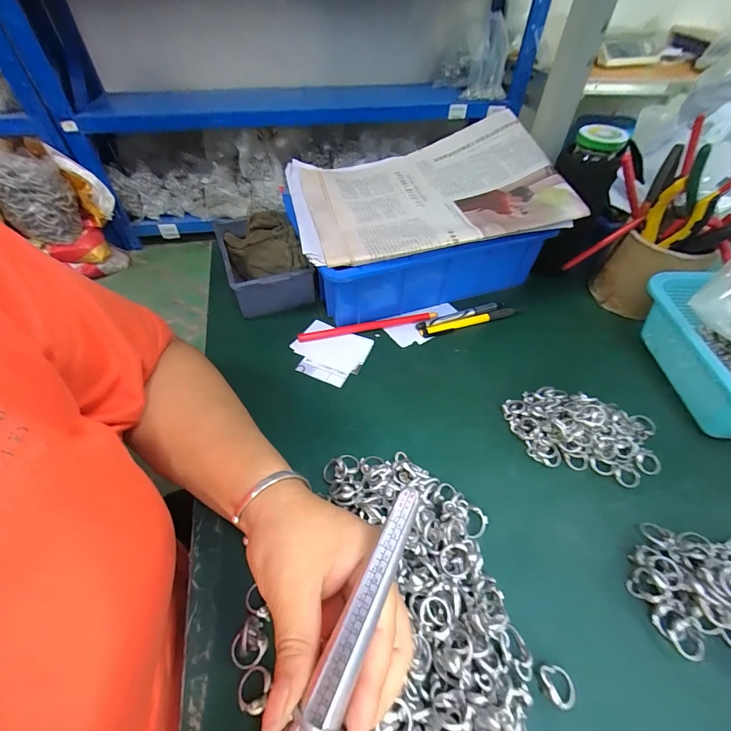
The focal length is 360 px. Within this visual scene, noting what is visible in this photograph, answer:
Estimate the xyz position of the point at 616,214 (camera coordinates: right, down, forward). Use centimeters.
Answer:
(30.9, -18.6, 43.7)

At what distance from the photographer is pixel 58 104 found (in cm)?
171.6

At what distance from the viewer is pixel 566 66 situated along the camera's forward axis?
1.176 ft

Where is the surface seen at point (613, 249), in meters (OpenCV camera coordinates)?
(0.299, -0.139, 0.428)

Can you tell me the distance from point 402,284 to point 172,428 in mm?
270

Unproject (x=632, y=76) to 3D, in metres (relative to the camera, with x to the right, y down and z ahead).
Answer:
(1.029, -1.115, 1.371)

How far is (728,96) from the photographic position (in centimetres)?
42.8

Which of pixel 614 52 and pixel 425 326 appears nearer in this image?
pixel 425 326

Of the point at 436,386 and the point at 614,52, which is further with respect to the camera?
the point at 614,52

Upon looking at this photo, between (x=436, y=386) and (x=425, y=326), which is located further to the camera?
(x=425, y=326)

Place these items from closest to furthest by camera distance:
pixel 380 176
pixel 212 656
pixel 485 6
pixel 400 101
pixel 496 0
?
pixel 212 656
pixel 380 176
pixel 496 0
pixel 485 6
pixel 400 101

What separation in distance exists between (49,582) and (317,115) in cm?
276.1

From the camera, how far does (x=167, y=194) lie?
7.586ft

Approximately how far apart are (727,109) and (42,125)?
2595 mm

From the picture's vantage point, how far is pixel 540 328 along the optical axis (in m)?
0.43

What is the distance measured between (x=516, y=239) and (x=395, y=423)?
0.799 feet

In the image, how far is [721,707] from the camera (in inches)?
8.60

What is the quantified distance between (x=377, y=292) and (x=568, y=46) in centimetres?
29.9

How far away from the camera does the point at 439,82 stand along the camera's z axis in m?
1.62

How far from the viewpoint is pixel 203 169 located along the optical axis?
95.22 inches

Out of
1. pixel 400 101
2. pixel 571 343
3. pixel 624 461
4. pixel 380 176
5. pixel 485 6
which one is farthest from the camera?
pixel 400 101

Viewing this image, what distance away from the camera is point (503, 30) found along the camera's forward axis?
116.4 centimetres

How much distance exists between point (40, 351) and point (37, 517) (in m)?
0.08
